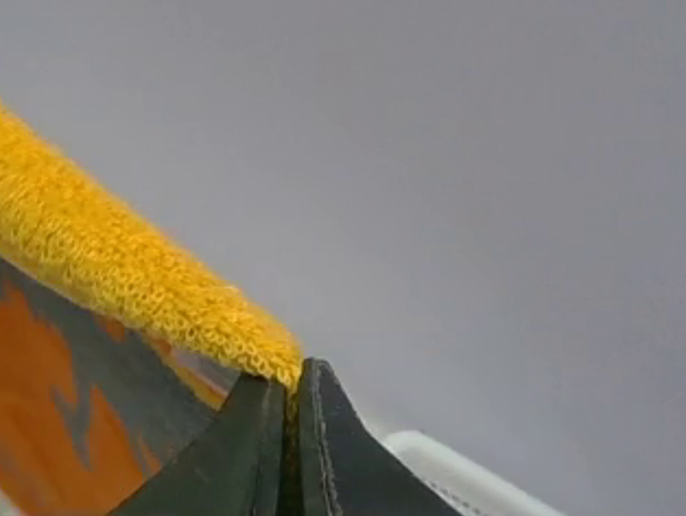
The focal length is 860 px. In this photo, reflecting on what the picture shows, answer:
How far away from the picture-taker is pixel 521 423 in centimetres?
71.8

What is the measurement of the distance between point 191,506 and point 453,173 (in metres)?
0.495

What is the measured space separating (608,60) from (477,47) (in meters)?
0.072

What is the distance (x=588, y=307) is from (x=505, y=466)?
21.9 cm

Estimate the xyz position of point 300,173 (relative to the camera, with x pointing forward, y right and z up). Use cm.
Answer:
(60.1, -3.0, 5.8)

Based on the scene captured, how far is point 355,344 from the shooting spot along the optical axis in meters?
0.711

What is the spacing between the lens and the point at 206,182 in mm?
634

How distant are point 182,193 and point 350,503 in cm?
58.3

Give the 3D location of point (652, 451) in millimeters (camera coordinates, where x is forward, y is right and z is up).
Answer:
(697, 247, -155)

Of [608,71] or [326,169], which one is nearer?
[608,71]

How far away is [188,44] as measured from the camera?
554mm

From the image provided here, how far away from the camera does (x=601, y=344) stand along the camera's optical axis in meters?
0.630

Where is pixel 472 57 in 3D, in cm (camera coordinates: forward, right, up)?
(50.3, 7.5, 11.5)

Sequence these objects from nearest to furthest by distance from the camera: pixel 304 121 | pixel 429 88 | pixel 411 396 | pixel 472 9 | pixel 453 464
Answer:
1. pixel 472 9
2. pixel 429 88
3. pixel 304 121
4. pixel 453 464
5. pixel 411 396

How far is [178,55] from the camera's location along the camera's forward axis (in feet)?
1.848

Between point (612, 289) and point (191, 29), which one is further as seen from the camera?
point (612, 289)

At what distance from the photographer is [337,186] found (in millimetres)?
600

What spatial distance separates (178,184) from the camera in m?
0.643

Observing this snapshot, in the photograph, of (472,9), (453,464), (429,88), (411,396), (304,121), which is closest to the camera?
(472,9)

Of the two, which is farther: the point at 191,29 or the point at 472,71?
the point at 191,29

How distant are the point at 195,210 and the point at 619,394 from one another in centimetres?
35.2

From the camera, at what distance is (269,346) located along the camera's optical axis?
0.132 metres

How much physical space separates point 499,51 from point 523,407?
32.1 cm
